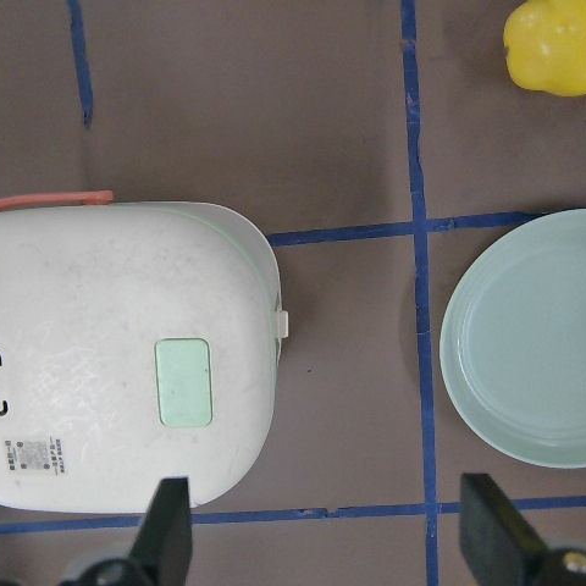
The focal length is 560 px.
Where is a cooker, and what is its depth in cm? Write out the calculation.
Position in the image: (90, 354)
Endpoints: (96, 205), (96, 513)
Apparent size = 513 - 205 = 308 px
Real size: about 16.1 cm
Depth = focal length * real size / apparent size = 560 * 16.1 / 308 = 29.3 cm
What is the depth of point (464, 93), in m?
0.41
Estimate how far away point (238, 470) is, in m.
0.29
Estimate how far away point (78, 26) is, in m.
0.42
